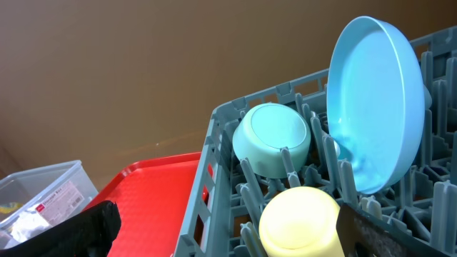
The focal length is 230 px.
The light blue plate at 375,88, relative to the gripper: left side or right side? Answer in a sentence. To center on the light blue plate at 375,88, the arm must translate right.
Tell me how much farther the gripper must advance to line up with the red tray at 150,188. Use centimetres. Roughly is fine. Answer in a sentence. The approach depth from the fingertips to the red tray is about 33 centimeters.
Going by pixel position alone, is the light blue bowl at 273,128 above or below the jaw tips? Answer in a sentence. In the picture, the light blue bowl at 273,128 is above the jaw tips.
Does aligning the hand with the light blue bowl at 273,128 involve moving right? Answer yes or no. yes
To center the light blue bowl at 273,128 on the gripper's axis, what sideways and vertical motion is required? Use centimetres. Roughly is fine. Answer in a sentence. Aligning the claw with the light blue bowl at 273,128 in the gripper's frame takes 6 centimeters right and 6 centimeters down.
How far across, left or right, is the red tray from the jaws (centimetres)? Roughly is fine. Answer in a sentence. The horizontal offset in the image from the tool tip to the red tray is 17 centimeters left.
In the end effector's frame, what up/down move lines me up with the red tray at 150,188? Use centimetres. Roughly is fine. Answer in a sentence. In gripper coordinates, the vertical correction needed to align with the red tray at 150,188 is 25 centimeters down.
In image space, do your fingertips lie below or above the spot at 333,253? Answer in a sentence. In the 2D image, the fingertips are above the spot at 333,253.
